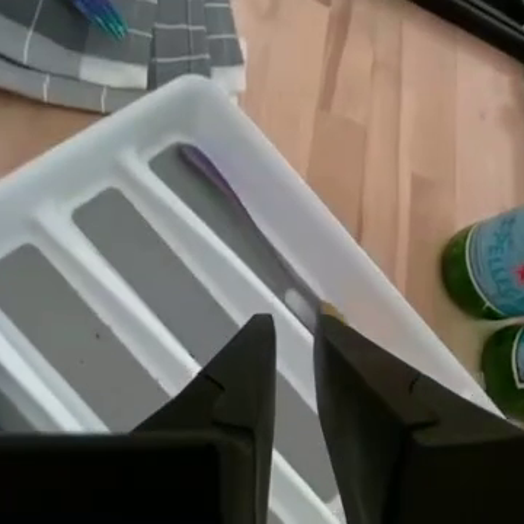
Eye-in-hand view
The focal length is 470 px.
Viewed in portrait after a clockwise quarter-turn, does the white divided tray at pixel column 76, row 146 lie toward the top or bottom?
top
If the white divided tray at pixel column 76, row 146 were pushed a little toward the right edge of the frame, would it get farther from the centre?
no
